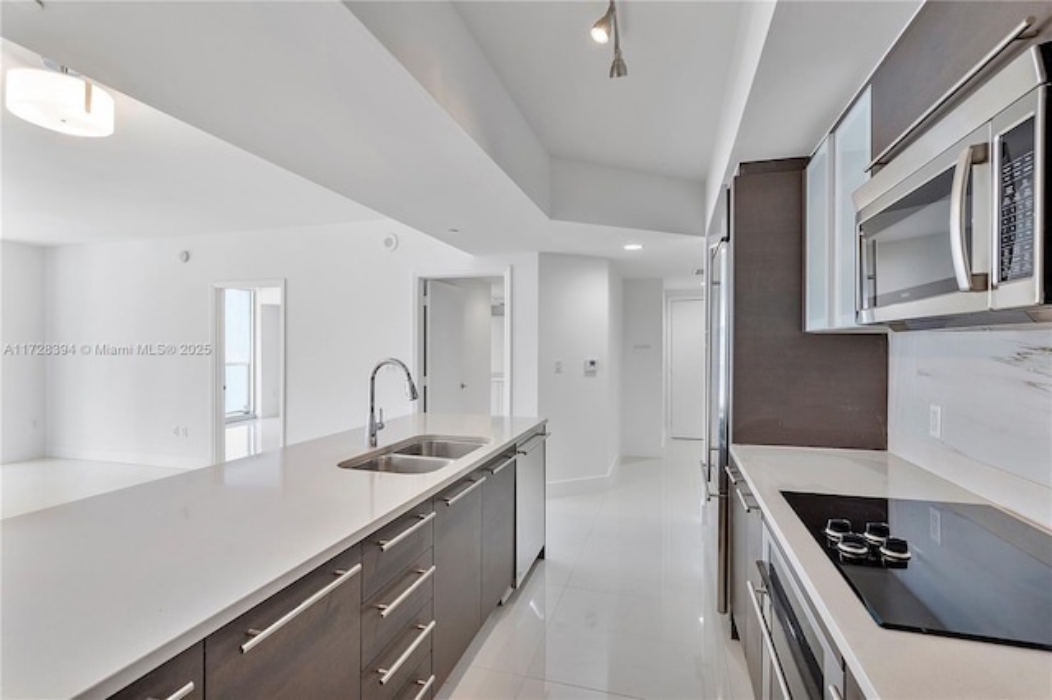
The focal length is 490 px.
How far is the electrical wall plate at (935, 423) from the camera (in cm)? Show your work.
Opposite edges: (935, 404), (935, 438)
Actual size: about 11.6 cm
Apparent size = 438 - 404 = 34 px
Depth = focal length * actual size / apparent size = 490 * 11.6 / 34 = 167.2 cm
